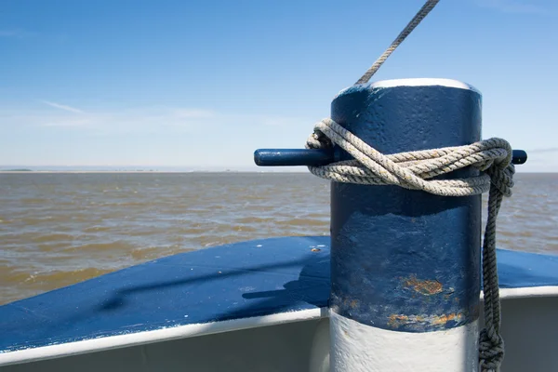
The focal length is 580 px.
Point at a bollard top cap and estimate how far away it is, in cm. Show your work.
Location: (412, 83)
Opposite edges: (338, 94), (473, 86)
Apparent size = sqrt((473 - 338)^2 + (94 - 86)^2) = 135 px
Actual size: about 16.7 cm
Depth = focal length * actual size / apparent size = 580 * 16.7 / 135 = 71.7 cm
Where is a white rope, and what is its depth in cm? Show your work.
Location: (419, 180)
Opposite edges: (330, 119), (503, 355)
Apparent size = sqrt((503 - 330)^2 + (355 - 119)^2) = 293 px
Actual size: about 36.5 cm
Depth = focal length * actual size / apparent size = 580 * 36.5 / 293 = 72.3 cm
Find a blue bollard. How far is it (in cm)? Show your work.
Location: (405, 238)
Opposite edges: (403, 369), (411, 79)
Apparent size = sqrt((411 - 403)^2 + (369 - 79)^2) = 290 px
Actual size: about 36.1 cm
Depth = focal length * actual size / apparent size = 580 * 36.1 / 290 = 72.2 cm
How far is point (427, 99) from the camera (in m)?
0.713
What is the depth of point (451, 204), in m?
0.722
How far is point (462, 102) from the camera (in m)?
0.727
